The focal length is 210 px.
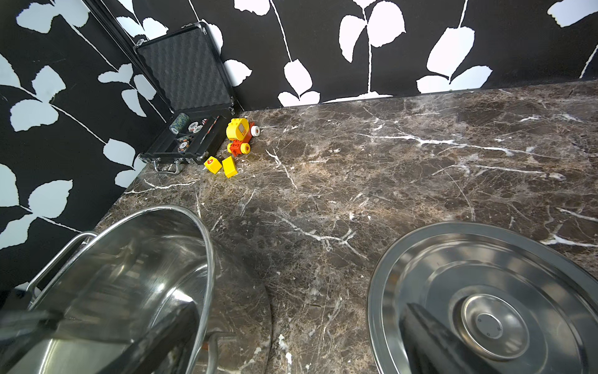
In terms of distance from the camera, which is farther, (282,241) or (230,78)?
(230,78)

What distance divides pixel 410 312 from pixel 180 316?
93 mm

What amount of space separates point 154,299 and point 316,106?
1.786 ft

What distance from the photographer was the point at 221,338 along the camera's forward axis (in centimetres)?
18.9

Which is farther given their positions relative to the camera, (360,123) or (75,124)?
(75,124)

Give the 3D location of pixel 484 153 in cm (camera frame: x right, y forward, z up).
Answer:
(32.7, 36.2, 6.3)

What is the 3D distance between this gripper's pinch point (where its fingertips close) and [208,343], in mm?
122

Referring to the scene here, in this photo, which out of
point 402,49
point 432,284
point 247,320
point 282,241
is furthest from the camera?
point 402,49

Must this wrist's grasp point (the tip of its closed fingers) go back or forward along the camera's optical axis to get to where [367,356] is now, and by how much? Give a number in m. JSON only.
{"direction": "forward", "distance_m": 0.165}

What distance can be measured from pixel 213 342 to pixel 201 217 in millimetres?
339

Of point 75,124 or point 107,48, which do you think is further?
point 107,48

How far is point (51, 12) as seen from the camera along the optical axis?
508 millimetres

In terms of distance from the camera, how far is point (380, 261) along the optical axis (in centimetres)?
31.5

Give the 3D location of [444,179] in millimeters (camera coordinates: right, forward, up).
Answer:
(254, 358, 20)

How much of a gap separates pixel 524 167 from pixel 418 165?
14.7 centimetres

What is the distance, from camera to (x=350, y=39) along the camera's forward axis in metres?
0.463

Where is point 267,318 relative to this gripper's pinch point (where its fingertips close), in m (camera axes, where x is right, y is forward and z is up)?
(-0.040, 0.189, -0.109)

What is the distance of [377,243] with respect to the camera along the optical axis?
332 mm

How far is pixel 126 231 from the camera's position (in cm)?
27.8

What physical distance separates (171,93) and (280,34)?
0.445 metres

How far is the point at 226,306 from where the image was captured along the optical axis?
0.200 m

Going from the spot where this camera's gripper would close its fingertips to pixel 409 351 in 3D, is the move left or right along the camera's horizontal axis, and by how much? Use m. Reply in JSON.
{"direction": "right", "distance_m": 0.045}

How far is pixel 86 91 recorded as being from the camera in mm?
579

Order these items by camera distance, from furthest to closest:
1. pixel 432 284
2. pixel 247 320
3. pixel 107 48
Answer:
pixel 107 48 > pixel 432 284 > pixel 247 320

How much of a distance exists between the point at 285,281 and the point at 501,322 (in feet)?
0.876

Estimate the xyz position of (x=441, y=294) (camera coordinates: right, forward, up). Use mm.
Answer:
(185, 267, -122)

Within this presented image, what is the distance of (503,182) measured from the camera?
32.7 centimetres
